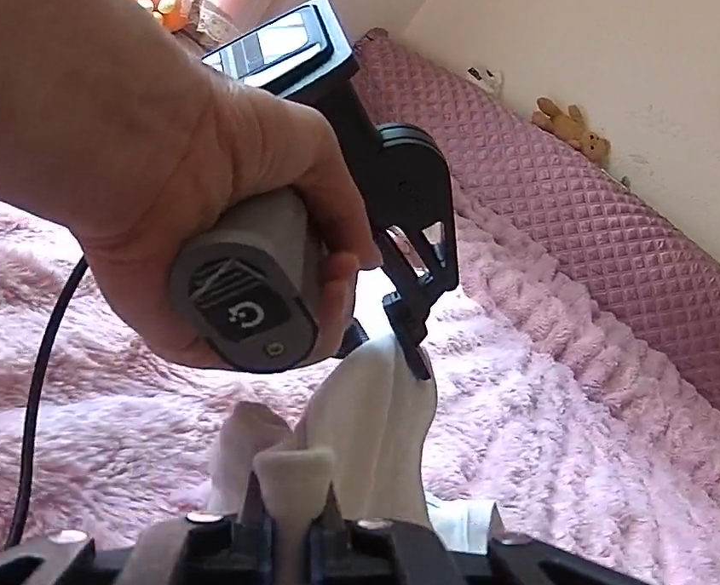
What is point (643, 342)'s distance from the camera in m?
1.732

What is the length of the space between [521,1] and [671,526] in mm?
2035

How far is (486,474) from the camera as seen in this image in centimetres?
55.7

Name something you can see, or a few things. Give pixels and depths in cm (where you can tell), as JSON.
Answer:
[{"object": "black cable", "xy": [32, 406]}, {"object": "quilted pink headboard cushion", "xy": [600, 194], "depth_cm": 192.9}, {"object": "white garment", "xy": [370, 424]}]

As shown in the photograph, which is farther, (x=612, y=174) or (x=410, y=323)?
(x=612, y=174)

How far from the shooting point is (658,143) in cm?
206.2

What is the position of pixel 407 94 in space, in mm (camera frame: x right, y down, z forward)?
(171, -676, 2116)

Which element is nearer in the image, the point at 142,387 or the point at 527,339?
the point at 142,387

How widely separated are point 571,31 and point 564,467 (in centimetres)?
192.4

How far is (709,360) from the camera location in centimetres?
173.0

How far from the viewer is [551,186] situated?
77.18 inches

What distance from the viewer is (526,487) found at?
1.927ft

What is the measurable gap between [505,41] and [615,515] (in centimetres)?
198.7

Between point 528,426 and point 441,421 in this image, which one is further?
point 528,426

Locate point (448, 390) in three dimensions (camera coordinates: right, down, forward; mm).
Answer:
(102, 111, 722)

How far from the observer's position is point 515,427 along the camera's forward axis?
0.763m

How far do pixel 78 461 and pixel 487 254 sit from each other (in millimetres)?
1449

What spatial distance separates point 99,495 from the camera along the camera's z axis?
0.819ft
